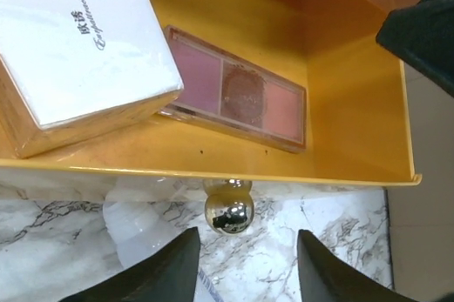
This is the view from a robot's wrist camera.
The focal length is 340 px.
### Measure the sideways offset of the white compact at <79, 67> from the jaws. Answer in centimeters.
left by 5.3 cm

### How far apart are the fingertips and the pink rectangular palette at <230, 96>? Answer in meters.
0.092 m

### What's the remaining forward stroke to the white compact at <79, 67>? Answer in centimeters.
2.0 cm

